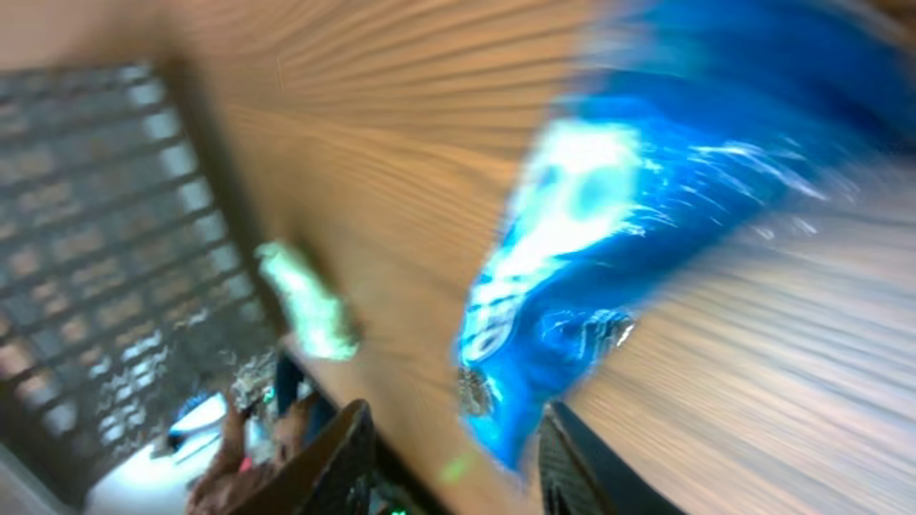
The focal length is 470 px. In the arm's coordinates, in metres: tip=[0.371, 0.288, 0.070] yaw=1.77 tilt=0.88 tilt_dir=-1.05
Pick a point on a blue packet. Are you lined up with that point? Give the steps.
Blue packet: pixel (601, 272)
Spot straight below the gripper: (631, 285)
Offset right in the image ≈ -0.007 m
Offset up in the image ≈ 0.002 m
Image right, in the arm's axes = (cos(yaw), sin(yaw)) = (cos(1.77), sin(1.77)) = (-0.198, 0.980)
Image up, in the arm's axes = (-sin(yaw), cos(yaw)) = (-0.980, -0.198)
Move = offset right * image right + offset up * image up = -0.007 * (-0.198, 0.980) + 0.002 * (-0.980, -0.198) = (-0.001, -0.007) m
Target = tip + move = (0.371, 0.288) + (-0.001, -0.007) = (0.370, 0.281) m
Distance to move = sqrt((-0.001)^2 + (-0.007)^2) = 0.007 m
Lined up (within 0.02 m)? 0.007 < 0.02, so yes
